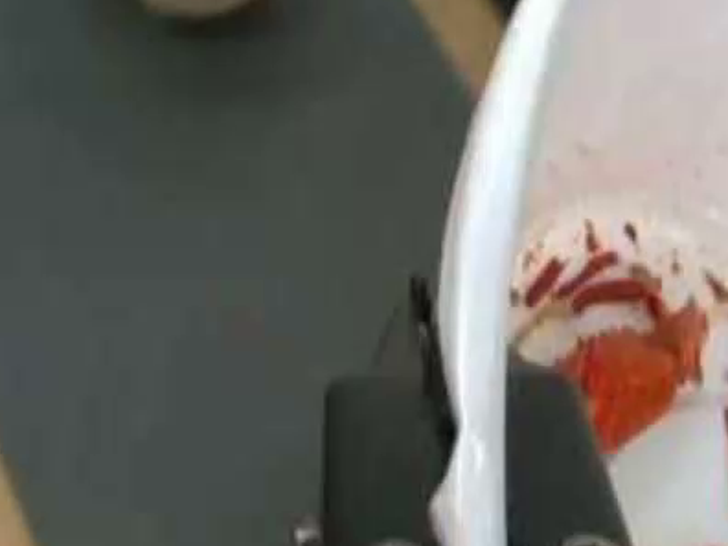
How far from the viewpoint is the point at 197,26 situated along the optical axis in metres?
0.60

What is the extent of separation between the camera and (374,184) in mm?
601

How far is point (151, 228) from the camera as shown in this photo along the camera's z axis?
510 mm

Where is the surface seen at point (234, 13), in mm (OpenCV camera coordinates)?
(-90, -133, 622)

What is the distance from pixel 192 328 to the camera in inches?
19.31

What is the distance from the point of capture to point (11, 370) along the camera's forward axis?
1.433ft

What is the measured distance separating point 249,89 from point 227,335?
0.15 meters

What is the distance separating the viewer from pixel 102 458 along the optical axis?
1.425 ft

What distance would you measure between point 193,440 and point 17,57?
208 mm

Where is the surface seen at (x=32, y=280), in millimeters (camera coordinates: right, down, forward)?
(-173, 3, 464)

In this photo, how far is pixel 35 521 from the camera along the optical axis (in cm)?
40.7

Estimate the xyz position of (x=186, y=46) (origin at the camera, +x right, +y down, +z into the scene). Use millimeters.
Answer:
(-116, -110, 589)

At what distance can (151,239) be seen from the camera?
506mm

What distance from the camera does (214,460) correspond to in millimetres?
459
